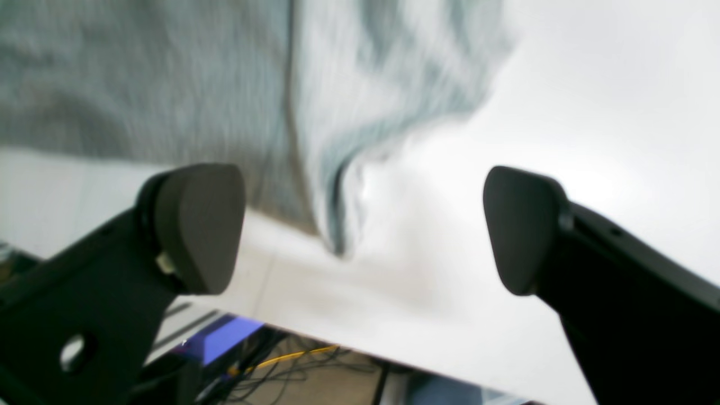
Prompt: farther from camera: the spot at column 507, row 221 or the spot at column 316, row 324?
Response: The spot at column 316, row 324

Prompt: Please determine how far apart the spot at column 507, row 221 and the spot at column 209, row 85 are.
Response: Roughly 21.5 cm

Prompt: Which one is more distant from the lens: the spot at column 137, row 166 or the spot at column 696, row 72?
Response: The spot at column 137, row 166

Prompt: Is the distance from the camera to the spot at column 468, row 57 smaller than the distance from the camera to the spot at column 209, row 85? (yes/no)
Response: Yes

Prompt: Please estimate how far the spot at column 137, row 166 lies from the spot at column 468, row 57.
Response: Roughly 24.3 cm

Prompt: Length of the straight line joining the spot at column 320, row 43 and the spot at column 696, row 72?
Response: Roughly 19.9 cm

